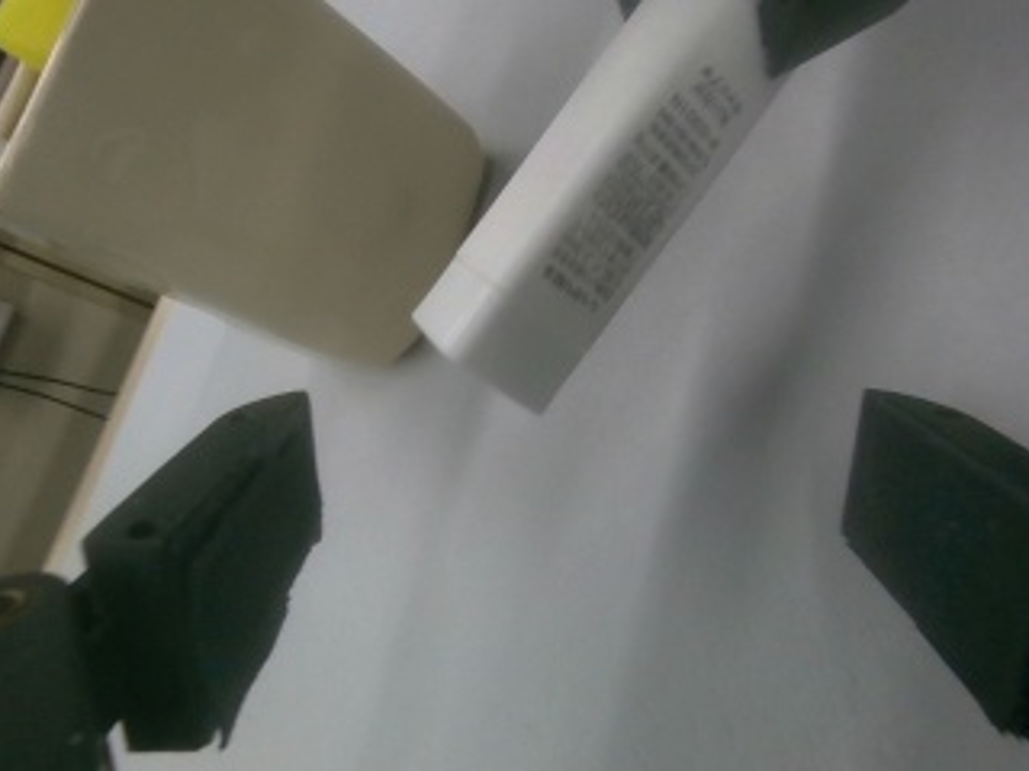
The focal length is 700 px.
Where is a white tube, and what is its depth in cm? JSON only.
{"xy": [657, 117], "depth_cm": 9.5}
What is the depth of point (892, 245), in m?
0.126
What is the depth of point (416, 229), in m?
0.194
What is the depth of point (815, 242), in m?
0.137
